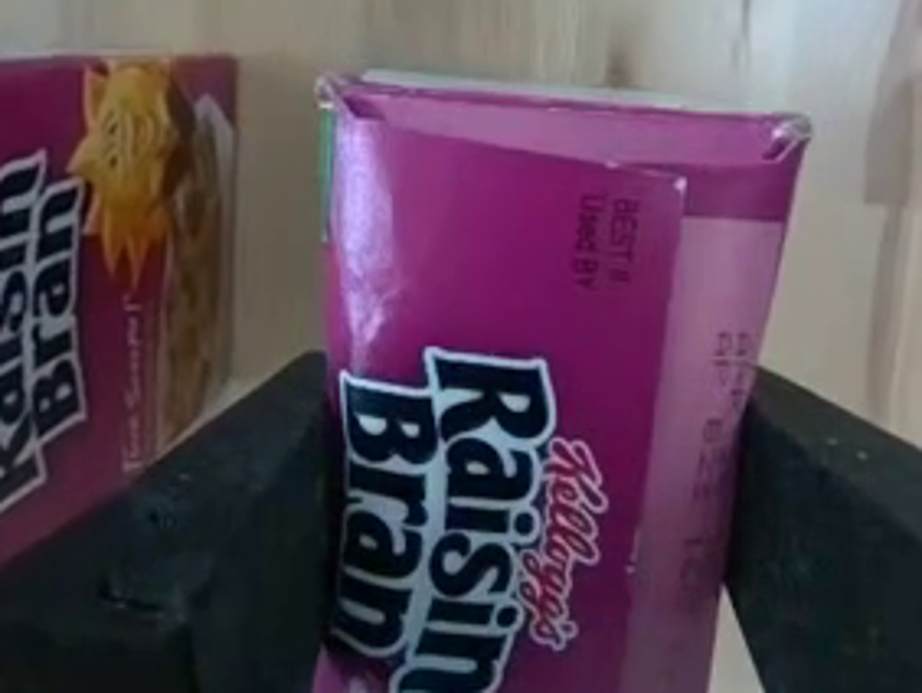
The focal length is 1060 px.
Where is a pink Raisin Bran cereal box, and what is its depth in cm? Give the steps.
Position in the image: (560, 223)
Edges: (341, 432), (733, 447)
Size in pixels = √((733 − 341)² + (447 − 432)²) = 392 px
Real size ≈ 3.4 cm
Depth = focal length × real size / size in pixels = 1060 × 3.4 / 392 = 9.2 cm
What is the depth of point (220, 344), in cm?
22.0
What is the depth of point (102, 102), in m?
0.157
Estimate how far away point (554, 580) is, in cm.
9.0
